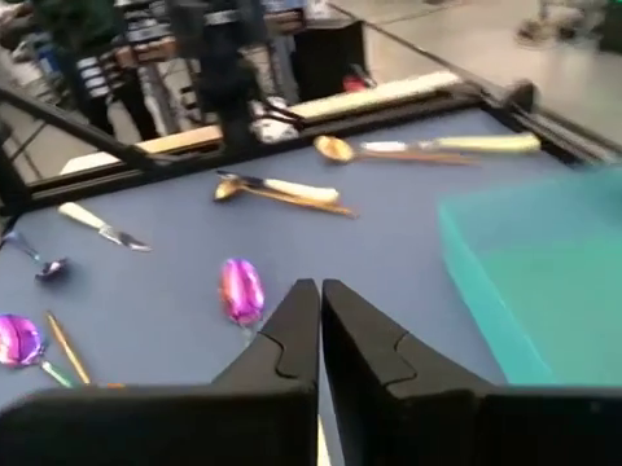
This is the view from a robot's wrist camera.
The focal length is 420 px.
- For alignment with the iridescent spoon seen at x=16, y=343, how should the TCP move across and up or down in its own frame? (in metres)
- 0.248 metres to the left, 0.177 metres down
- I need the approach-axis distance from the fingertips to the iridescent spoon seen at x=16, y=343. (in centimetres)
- 23.0 centimetres
